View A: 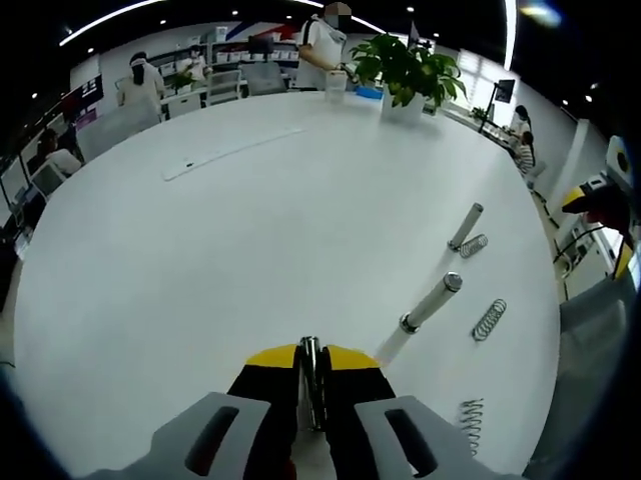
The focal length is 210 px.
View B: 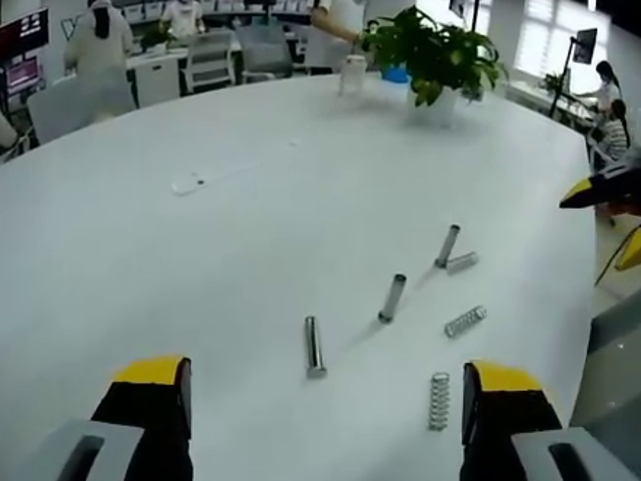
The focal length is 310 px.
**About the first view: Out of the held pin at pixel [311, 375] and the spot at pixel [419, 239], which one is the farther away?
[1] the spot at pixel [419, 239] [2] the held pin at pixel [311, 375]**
[1] the spot at pixel [419, 239]

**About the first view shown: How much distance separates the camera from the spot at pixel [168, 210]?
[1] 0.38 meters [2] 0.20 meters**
[2] 0.20 meters

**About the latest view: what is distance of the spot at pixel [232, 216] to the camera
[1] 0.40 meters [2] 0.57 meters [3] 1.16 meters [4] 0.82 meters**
[1] 0.40 meters

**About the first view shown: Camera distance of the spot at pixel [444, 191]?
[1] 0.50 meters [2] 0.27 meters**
[2] 0.27 meters

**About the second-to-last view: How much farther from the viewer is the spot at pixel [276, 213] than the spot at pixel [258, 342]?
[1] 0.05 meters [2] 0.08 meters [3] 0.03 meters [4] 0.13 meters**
[2] 0.08 meters

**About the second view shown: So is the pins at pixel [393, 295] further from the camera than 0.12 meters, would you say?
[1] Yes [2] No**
[1] Yes

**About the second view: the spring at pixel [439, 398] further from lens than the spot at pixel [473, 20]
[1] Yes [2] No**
[2] No

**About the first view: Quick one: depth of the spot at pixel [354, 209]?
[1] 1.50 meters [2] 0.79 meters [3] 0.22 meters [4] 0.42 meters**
[3] 0.22 meters

